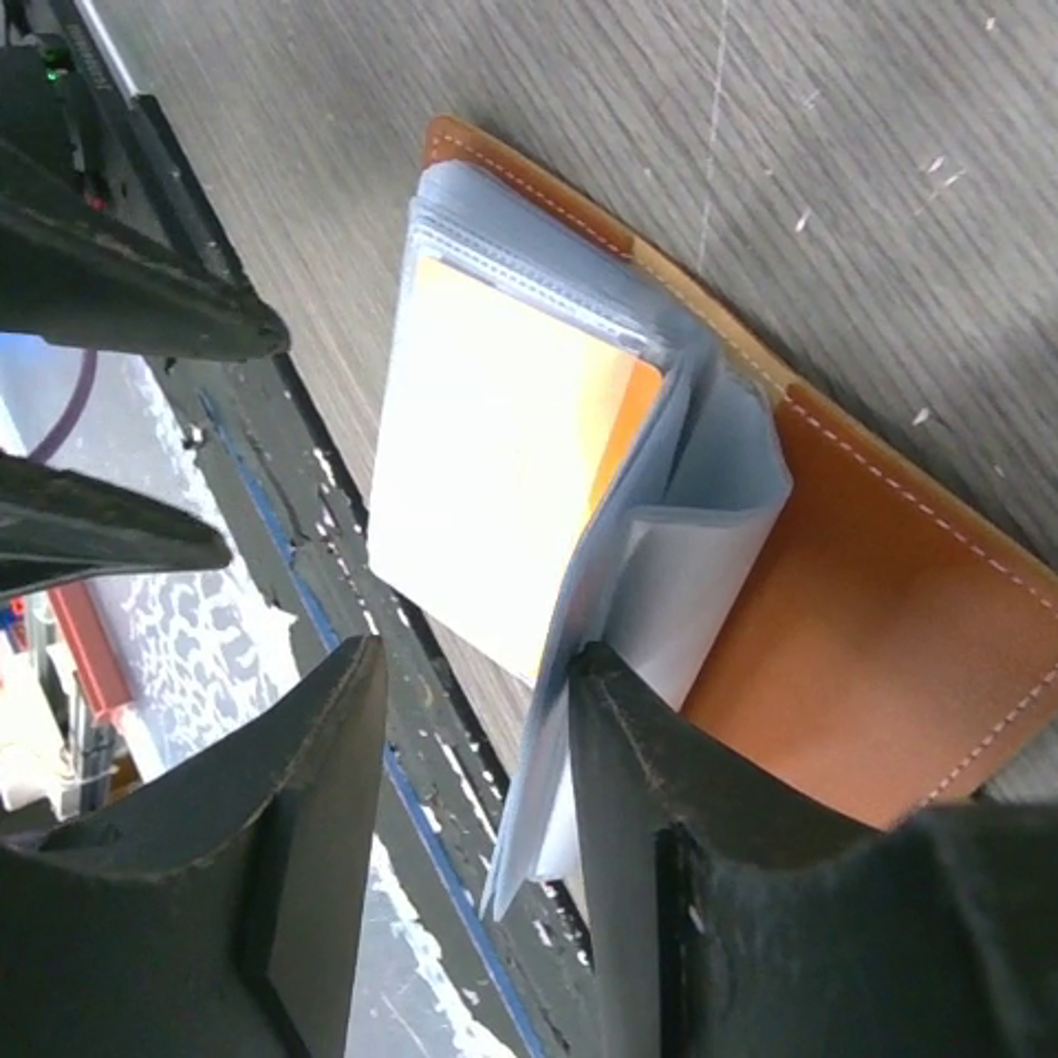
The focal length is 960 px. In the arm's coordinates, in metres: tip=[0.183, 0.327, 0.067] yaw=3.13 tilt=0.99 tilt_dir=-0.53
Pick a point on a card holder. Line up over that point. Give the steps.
Card holder: at (909, 649)
Spot straight below the gripper: (715, 557)
Offset right in the picture ≈ 0.043 m
Offset up in the picture ≈ 0.003 m
Picture right, in the arm's axes = (cos(yaw), sin(yaw)) = (cos(3.13), sin(3.13)) = (-1.000, 0.012)
Picture up, in the arm's axes = (-sin(yaw), cos(yaw)) = (-0.012, -1.000)
Move = offset right * picture right + offset up * picture up = 0.043 * (-1.000, 0.012) + 0.003 * (-0.012, -1.000) = (-0.043, -0.002) m
Goal = tip + move = (0.183, 0.327) + (-0.043, -0.002) = (0.140, 0.325) m
Length of the move = sqrt((-0.043)^2 + (-0.002)^2) = 0.043 m
Lined up before the move (within 0.02 m)? 0.043 >= 0.02, so no
